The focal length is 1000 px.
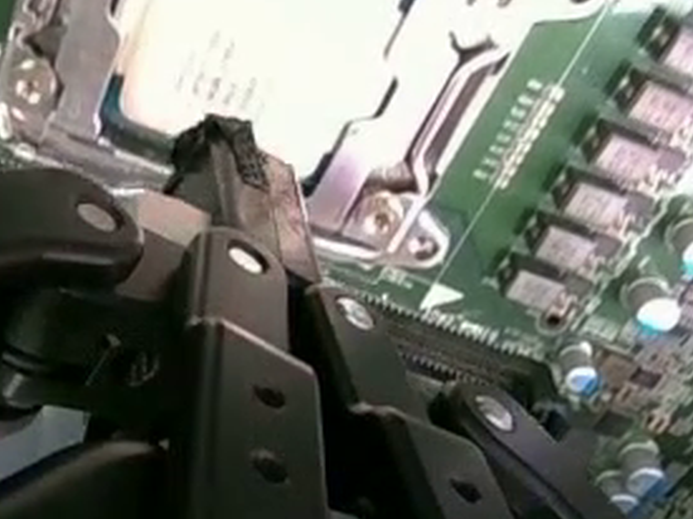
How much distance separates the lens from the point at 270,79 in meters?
0.177

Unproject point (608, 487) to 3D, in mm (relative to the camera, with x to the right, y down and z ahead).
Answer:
(57, 51, 235)

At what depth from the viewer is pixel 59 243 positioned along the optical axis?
10.4cm

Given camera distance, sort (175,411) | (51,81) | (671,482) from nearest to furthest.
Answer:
(175,411)
(51,81)
(671,482)

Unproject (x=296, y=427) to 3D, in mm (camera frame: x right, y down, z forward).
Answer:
(-5, 15, 93)

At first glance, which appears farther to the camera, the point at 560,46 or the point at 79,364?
the point at 560,46

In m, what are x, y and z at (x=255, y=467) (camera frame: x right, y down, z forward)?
(-0.008, 0.017, 0.084)

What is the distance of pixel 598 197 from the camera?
0.193 m

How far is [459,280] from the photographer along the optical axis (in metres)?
0.210

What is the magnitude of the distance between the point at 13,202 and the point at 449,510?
55mm

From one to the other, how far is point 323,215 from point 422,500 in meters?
0.104

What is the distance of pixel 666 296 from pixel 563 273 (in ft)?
0.066

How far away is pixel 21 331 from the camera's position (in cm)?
10.6

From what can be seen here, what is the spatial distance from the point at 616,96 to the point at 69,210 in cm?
11.3

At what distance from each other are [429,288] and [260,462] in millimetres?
128

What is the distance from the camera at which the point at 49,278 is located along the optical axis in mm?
104

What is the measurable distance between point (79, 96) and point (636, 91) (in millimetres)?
98

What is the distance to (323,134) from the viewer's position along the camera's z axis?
0.184m

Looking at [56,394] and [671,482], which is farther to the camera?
[671,482]

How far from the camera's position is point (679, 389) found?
8.92 inches

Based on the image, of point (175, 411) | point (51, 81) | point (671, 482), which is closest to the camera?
point (175, 411)

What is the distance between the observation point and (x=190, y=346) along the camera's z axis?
9.9cm

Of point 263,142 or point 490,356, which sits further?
point 490,356
